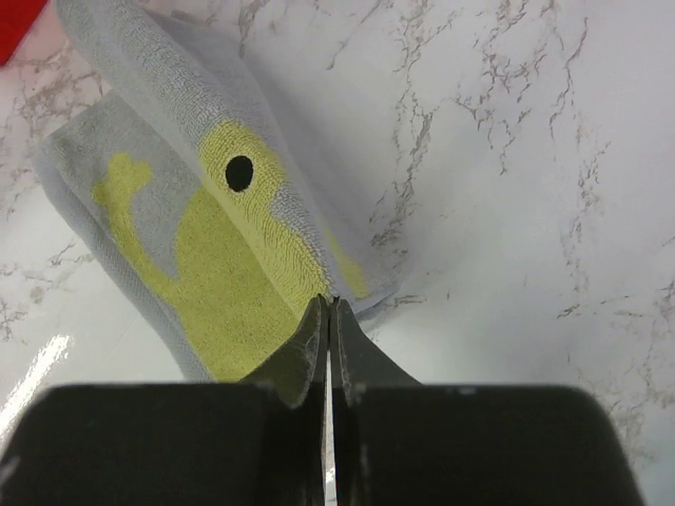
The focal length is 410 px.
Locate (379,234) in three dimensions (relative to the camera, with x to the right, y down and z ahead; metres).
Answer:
(0.026, -0.012, 0.251)

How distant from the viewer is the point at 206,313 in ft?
0.88

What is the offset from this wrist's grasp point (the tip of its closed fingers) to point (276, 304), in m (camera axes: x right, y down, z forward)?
(-0.035, 0.010, 0.108)

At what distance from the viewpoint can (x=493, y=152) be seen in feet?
0.78

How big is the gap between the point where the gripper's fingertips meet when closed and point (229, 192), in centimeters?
7.7

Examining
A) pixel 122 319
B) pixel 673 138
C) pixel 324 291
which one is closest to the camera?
pixel 324 291

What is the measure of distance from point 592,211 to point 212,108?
0.673ft

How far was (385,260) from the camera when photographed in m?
0.25

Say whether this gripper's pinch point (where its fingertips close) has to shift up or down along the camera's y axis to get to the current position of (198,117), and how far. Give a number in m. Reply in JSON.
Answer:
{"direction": "up", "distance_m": 0.085}

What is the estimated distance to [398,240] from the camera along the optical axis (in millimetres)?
248

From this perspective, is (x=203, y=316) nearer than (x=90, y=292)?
Yes

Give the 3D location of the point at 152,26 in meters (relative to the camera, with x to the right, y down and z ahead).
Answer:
(-0.095, -0.118, 0.212)

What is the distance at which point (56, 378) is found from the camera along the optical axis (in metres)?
0.30

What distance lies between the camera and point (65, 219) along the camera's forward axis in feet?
0.96

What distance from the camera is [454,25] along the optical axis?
24.7 cm

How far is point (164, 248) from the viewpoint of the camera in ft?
0.92

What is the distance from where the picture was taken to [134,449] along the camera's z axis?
0.03m

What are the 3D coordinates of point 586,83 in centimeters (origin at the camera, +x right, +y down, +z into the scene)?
(14.0, -9.5, 22.7)

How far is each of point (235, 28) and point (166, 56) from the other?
3.83 inches

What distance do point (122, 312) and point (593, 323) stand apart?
0.30 metres

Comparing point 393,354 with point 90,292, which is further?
point 90,292

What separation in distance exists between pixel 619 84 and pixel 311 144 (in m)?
0.18

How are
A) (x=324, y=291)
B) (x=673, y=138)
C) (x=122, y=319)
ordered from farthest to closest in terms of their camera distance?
(x=122, y=319) > (x=673, y=138) > (x=324, y=291)

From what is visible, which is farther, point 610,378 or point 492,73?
point 492,73

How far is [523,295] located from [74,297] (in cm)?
30.9

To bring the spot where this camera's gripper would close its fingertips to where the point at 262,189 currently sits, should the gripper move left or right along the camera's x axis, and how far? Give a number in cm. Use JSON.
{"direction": "left", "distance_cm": 3.0}

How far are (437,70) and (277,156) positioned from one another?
0.13 metres
